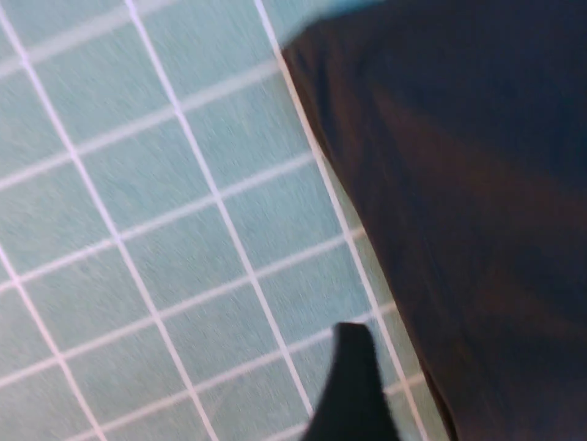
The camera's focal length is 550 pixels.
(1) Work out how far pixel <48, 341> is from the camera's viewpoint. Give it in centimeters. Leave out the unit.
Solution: 24.7
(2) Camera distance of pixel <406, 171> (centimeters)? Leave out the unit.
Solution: 23.6
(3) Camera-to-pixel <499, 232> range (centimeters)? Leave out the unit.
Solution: 24.0
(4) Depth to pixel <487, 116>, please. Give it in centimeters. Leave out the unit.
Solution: 23.4
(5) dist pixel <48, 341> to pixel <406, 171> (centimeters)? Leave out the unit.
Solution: 17.5
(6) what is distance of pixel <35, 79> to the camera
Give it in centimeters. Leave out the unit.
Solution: 22.2
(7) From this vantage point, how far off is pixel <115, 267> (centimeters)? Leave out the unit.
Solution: 24.3
